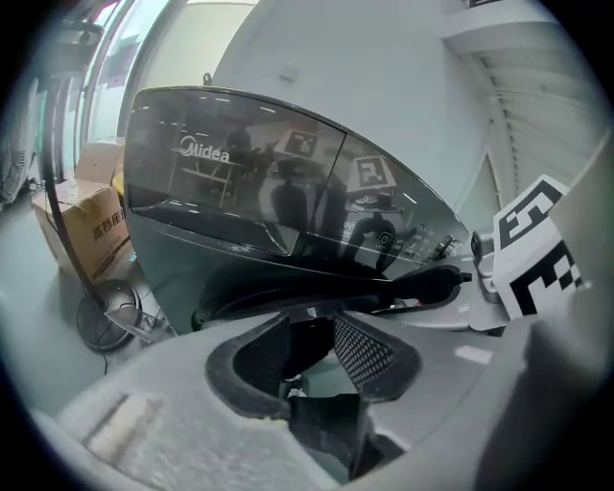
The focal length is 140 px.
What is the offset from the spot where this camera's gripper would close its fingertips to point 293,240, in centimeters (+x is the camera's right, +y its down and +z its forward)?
(-2.3, -5.5, 2.7)

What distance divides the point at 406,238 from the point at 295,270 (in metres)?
0.141

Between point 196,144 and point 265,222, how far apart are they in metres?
0.086

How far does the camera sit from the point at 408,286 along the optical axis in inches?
5.73

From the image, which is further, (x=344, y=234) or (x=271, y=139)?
(x=344, y=234)

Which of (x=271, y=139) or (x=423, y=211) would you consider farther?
(x=423, y=211)

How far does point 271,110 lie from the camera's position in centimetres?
8.0

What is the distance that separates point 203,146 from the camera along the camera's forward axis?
0.273 ft

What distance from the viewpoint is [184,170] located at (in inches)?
3.50

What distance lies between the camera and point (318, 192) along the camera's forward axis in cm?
11.6

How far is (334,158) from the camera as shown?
0.340ft

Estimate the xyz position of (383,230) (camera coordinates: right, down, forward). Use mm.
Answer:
(81, -13, 147)

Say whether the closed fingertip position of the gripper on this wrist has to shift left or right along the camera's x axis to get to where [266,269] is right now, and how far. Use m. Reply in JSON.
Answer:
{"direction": "left", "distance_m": 0.054}

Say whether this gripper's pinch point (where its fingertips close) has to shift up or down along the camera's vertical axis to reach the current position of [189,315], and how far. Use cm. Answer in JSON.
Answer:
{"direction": "down", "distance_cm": 7.3}

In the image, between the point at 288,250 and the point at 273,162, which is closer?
the point at 273,162

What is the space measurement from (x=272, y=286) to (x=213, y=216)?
9.9 cm

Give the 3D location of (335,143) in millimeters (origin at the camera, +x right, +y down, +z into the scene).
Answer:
(20, -76, 98)

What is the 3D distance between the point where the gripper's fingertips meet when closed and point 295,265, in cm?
5.7

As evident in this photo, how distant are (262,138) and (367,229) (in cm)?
12.5

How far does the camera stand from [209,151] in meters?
0.087

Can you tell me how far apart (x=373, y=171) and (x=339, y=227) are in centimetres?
6.0

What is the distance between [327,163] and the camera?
0.345 ft

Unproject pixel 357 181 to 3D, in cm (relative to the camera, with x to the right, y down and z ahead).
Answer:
(4.2, -5.2, 11.6)

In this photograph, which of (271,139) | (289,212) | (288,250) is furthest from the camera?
(288,250)

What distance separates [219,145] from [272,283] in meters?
0.145

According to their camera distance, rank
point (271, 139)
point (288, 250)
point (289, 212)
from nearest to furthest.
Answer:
point (271, 139) → point (289, 212) → point (288, 250)

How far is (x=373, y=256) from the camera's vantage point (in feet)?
0.542
